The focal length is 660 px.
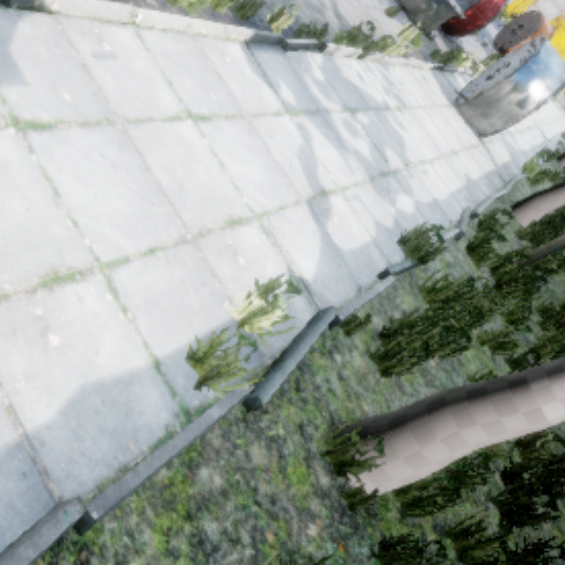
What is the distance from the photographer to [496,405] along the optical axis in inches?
161

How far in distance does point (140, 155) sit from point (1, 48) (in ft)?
3.89

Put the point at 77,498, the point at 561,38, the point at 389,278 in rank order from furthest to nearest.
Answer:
the point at 561,38 → the point at 389,278 → the point at 77,498

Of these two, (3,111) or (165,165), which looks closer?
(3,111)

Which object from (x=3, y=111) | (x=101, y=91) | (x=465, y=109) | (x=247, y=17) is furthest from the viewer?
(x=465, y=109)

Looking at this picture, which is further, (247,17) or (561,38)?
(561,38)

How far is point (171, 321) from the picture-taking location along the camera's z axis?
3.91 m

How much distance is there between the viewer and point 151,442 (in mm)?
3313

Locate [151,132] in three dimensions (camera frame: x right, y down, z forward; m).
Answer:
(-1.01, -1.14, 4.81)

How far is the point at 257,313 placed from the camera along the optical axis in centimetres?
432

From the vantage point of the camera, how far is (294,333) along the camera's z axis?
16.3 feet

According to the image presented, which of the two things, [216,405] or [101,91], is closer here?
[216,405]

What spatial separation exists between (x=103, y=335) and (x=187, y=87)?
3040mm

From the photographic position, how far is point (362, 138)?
8772 millimetres

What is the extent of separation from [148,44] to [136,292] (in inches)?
109

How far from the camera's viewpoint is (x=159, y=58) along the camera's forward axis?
553 cm

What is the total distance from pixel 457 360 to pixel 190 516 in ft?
14.7

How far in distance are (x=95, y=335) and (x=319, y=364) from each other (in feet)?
6.83

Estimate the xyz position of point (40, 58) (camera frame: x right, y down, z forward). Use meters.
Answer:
(-1.65, -1.53, 4.17)

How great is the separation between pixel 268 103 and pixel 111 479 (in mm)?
4849

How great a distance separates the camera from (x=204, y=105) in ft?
18.8

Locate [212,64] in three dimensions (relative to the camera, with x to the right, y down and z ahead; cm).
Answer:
(-71, -215, 634)

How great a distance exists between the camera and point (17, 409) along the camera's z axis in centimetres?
277
